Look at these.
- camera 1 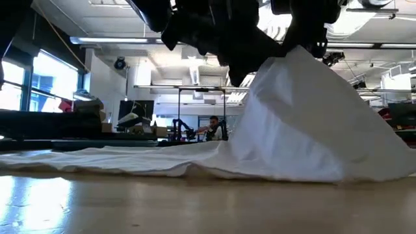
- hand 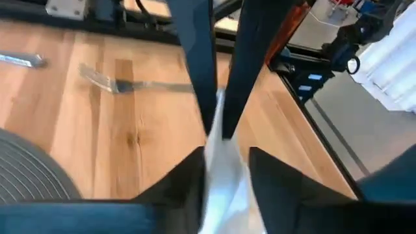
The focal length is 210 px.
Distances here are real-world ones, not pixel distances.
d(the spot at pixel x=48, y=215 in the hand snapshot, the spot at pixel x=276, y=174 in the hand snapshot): 62 mm.
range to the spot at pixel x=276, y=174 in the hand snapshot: 72 mm.
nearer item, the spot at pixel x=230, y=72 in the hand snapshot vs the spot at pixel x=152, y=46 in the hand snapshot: The spot at pixel x=230, y=72 in the hand snapshot.
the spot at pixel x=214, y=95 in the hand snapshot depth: 88 mm.
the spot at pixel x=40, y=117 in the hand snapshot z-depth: 247 mm.
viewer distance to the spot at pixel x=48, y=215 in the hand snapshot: 34 mm.
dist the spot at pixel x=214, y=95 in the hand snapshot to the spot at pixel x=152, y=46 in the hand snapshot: 372 mm.
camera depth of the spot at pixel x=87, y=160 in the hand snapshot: 234 mm.
